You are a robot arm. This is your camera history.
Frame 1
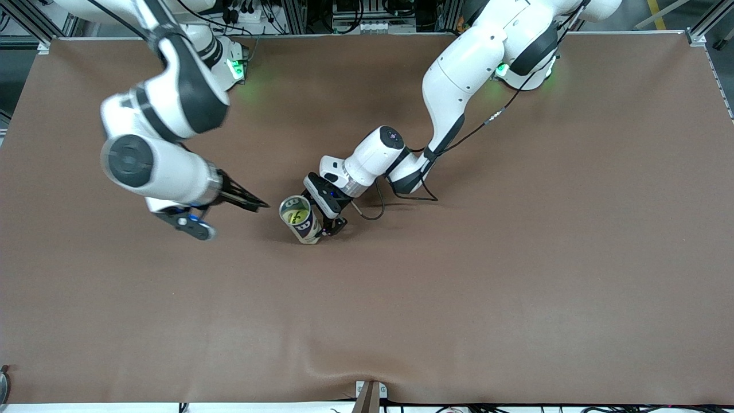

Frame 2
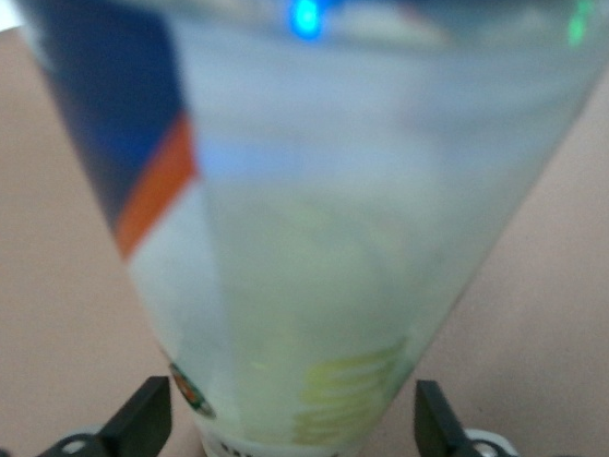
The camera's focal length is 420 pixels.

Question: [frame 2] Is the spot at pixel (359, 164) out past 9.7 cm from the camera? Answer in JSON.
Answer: {"result": true}

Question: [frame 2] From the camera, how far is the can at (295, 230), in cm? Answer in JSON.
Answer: {"result_cm": 14.0}

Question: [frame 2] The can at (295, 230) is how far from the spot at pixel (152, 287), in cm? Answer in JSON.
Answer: {"result_cm": 5.6}

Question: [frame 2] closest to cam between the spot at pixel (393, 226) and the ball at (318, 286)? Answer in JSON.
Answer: {"result": "ball at (318, 286)"}

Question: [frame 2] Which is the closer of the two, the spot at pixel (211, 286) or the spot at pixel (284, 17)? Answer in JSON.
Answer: {"result": "spot at pixel (211, 286)"}

